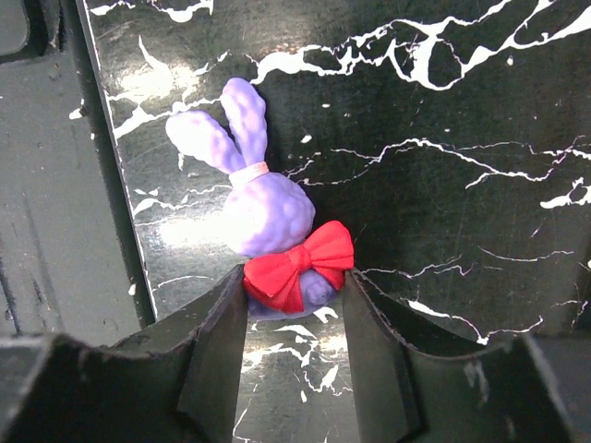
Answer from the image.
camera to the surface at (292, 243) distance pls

134 mm or so.

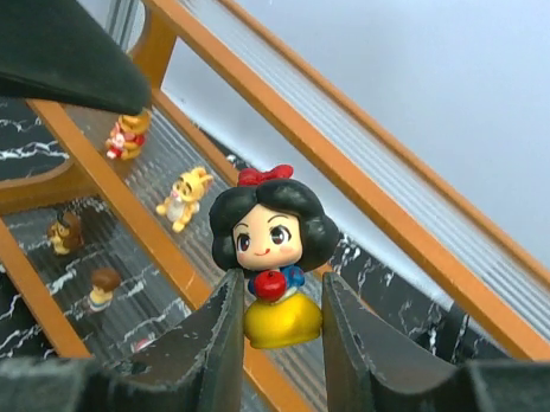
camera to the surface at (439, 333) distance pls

677 mm or so.

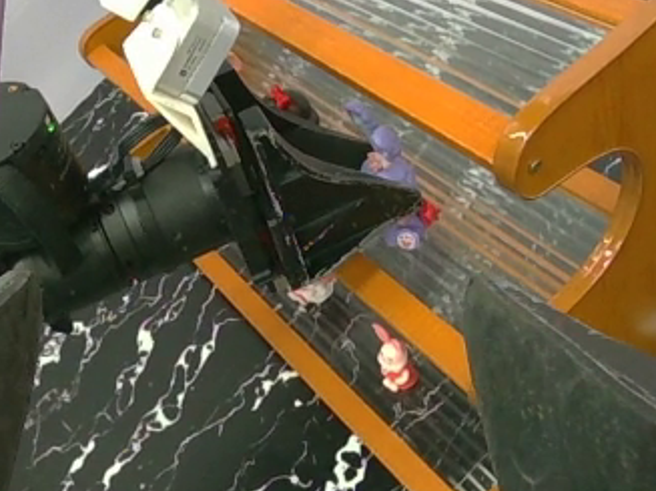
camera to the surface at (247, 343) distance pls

643 mm or so.

